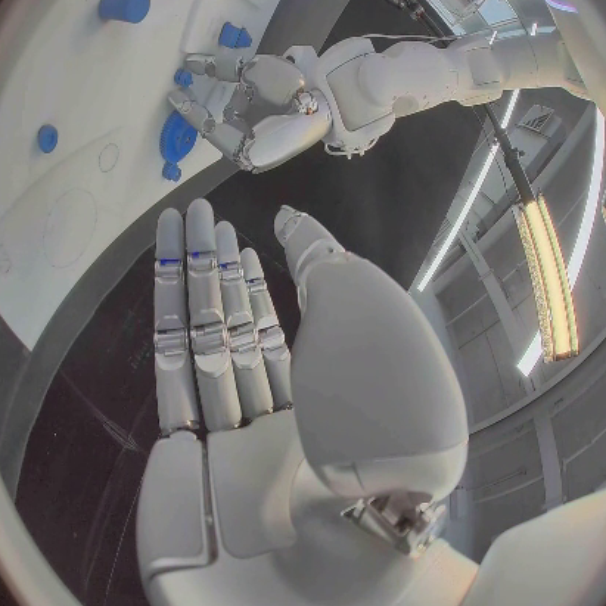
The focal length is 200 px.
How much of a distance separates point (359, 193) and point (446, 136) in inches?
24.57

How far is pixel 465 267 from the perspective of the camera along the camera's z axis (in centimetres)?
220.8

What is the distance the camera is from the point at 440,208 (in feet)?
3.212

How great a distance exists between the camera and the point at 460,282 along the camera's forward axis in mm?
2277

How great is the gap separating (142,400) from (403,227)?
137.8cm

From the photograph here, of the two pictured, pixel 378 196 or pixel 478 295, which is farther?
pixel 478 295

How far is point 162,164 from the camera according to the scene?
19.7cm

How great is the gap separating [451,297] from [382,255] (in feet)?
7.177

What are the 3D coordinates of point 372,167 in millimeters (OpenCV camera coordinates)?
(343, -538, 859)

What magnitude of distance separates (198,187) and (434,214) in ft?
4.010

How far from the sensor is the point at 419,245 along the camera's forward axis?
3.537ft

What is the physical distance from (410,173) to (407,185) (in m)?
0.055

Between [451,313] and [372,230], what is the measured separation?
229.2 cm

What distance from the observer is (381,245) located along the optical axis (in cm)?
105.7

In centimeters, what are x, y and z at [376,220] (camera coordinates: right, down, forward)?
(39.7, -35.5, 98.8)

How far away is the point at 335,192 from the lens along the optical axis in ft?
2.954

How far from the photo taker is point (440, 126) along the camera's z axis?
2.497ft

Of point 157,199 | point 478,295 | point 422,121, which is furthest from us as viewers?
point 478,295

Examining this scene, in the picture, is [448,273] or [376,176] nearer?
[376,176]

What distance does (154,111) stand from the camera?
13.4 cm

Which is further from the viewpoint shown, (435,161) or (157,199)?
(435,161)

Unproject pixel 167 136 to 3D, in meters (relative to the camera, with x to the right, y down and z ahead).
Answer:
(-0.158, -0.150, 0.165)

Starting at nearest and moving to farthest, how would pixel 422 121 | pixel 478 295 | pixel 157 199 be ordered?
pixel 157 199 < pixel 422 121 < pixel 478 295
